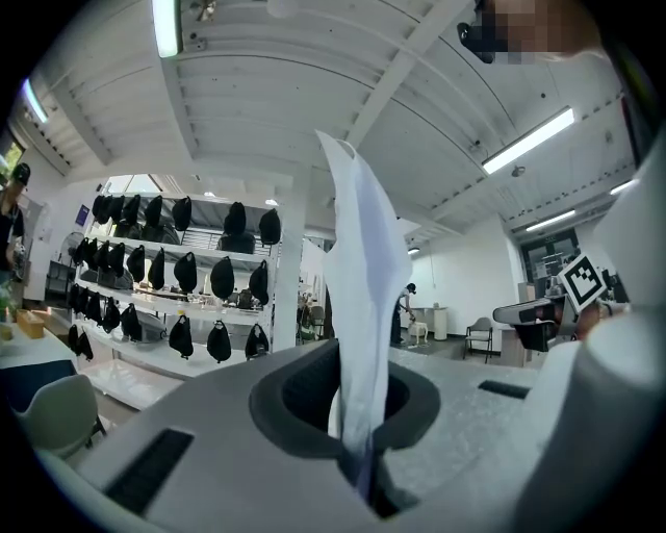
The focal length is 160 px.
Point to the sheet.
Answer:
(364,302)

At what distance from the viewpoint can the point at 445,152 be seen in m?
1.426

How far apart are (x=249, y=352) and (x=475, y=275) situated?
12.987ft

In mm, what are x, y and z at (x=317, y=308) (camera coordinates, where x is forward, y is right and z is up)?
(2909, -346, -838)

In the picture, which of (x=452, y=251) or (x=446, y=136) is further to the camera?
(x=452, y=251)

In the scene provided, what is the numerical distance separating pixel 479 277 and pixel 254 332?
3.907m

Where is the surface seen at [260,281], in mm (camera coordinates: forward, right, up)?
(922, -471, -106)

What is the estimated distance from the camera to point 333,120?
1258 millimetres

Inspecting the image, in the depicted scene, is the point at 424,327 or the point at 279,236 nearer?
the point at 279,236

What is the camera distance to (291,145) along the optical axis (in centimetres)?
154.2

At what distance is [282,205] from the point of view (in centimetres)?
114.9

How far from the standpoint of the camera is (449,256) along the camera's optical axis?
3.322 m

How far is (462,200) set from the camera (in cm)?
202.7

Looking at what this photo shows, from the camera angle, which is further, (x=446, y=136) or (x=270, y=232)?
(x=446, y=136)

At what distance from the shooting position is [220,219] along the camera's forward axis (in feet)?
4.099

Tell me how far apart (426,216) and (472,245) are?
4.853 feet

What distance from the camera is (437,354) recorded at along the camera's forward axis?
2174mm

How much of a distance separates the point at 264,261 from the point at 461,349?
3.735 meters
